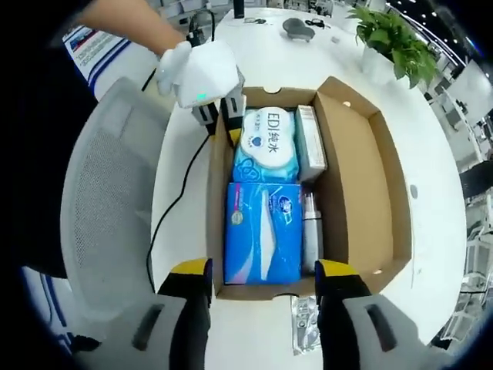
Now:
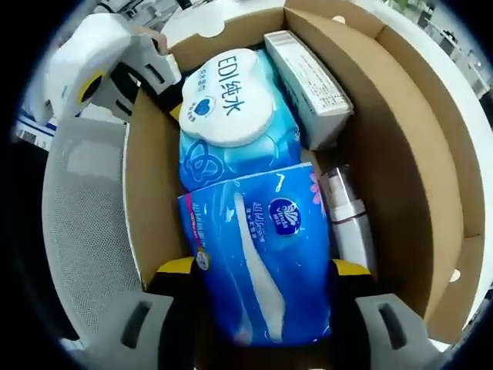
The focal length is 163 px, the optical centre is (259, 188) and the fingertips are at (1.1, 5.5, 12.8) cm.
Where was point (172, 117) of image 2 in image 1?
[227, 133]
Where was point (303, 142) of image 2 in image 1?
[298, 175]
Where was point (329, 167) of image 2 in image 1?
[307, 191]
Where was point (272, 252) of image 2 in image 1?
[276, 219]
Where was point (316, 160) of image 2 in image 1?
[302, 186]
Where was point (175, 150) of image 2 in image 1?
[225, 155]
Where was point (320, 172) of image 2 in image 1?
[302, 193]
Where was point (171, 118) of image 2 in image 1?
[227, 133]
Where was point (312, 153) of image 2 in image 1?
[301, 182]
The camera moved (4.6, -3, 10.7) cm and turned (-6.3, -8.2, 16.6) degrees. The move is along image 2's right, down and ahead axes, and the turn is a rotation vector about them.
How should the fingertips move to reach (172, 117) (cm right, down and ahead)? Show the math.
Same point in image 1: (227, 133)
Lens distortion: too large to triangulate
Depth ≈ 14.0 cm
Right of the camera ≈ -9.2 cm
Down from the camera ≈ -7.4 cm
From the fingertips = (right, down, depth) - fingertips = (-9.2, -7.4, 14.0) - (1.1, 5.5, 12.8) = (-10.3, -12.9, 1.2) cm
If I closed now, would that point be between the fingertips? no
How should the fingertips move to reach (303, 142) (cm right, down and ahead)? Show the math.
Same point in image 1: (298, 175)
Lens distortion: too large to triangulate
Depth ≈ 13.5 cm
Right of the camera ≈ 3.9 cm
Down from the camera ≈ -4.1 cm
From the fingertips = (right, down, depth) - fingertips = (3.9, -4.1, 13.5) - (1.1, 5.5, 12.8) = (2.8, -9.6, 0.7) cm
If I closed now, would that point be between the fingertips? no
